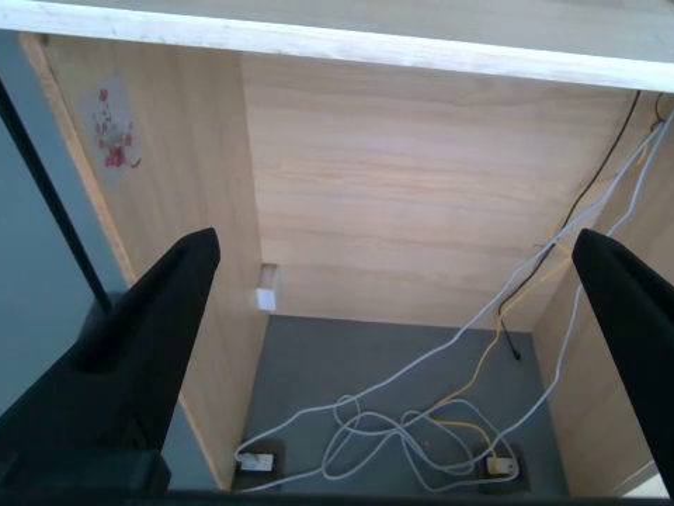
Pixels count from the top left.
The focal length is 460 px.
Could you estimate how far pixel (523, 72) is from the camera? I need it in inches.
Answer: Roughly 10.5in
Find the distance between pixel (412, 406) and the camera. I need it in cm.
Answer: Roughly 111.1cm
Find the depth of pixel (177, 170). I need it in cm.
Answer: Roughly 54.5cm
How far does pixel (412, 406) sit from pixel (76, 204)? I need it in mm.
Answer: Roughly 914mm
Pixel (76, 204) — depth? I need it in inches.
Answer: Roughly 15.3in
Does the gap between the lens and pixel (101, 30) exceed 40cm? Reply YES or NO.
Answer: NO
